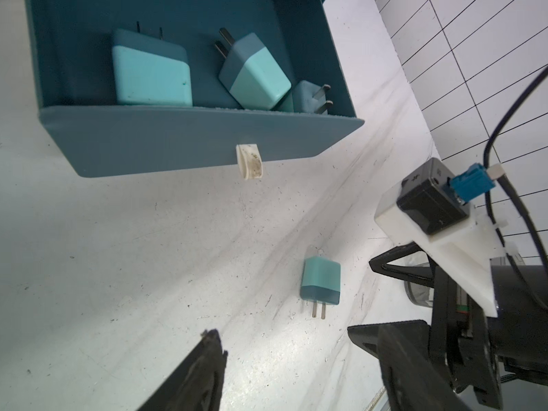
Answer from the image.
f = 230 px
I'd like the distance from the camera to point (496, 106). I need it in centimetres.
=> 48.5 cm
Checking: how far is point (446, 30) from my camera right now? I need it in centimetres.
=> 52.8 cm
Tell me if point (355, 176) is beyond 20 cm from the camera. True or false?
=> true
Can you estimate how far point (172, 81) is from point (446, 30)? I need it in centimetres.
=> 69.6 cm
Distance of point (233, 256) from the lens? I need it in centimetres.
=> 24.3 cm
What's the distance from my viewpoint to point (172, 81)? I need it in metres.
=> 0.155 m
